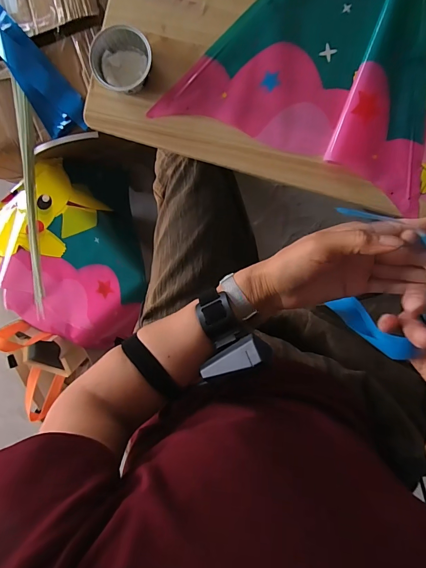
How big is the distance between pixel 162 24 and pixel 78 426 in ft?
1.736

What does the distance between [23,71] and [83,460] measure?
0.756 m

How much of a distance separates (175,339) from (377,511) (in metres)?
0.217

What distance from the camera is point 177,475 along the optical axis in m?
0.232

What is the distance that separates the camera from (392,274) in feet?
1.089

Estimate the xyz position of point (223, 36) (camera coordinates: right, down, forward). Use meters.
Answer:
(0.015, -0.348, 0.476)

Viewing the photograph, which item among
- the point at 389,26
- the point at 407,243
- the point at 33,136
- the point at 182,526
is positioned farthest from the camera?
the point at 33,136

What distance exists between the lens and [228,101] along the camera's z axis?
486 millimetres

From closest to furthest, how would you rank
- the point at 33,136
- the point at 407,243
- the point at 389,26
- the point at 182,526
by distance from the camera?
1. the point at 182,526
2. the point at 407,243
3. the point at 389,26
4. the point at 33,136

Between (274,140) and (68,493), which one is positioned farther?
(274,140)

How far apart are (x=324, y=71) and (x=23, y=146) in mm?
580

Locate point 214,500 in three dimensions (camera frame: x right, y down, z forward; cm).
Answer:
(0.1, 13.6, 21.2)

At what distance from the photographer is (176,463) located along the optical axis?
0.805ft

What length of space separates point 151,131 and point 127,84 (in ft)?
0.235

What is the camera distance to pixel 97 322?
820mm

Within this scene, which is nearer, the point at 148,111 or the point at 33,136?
the point at 148,111

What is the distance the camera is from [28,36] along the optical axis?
2.186 ft

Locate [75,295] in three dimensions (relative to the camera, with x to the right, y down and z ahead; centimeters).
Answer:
(-33.3, 2.9, 82.0)

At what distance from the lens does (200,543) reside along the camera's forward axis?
0.188m

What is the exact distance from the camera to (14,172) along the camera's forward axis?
2.527 ft

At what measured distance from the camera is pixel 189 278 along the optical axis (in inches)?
19.77

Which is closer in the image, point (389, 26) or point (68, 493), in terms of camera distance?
point (68, 493)

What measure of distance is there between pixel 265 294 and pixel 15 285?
0.731 metres
